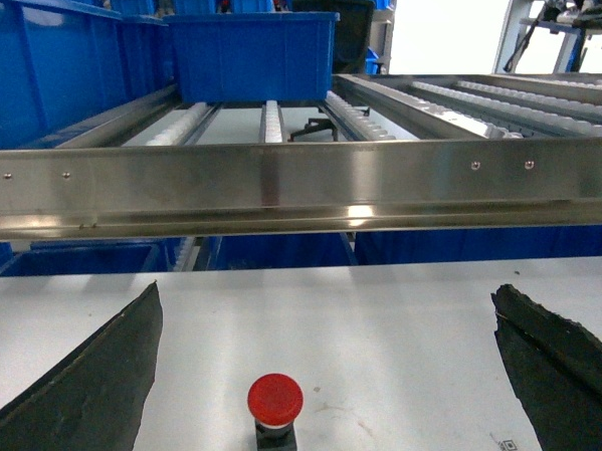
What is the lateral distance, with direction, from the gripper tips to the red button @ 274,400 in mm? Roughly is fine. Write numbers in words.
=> Seventeen millimetres left.
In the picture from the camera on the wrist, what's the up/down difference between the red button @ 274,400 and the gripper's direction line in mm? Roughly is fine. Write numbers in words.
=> One hundred seventy-six millimetres down.
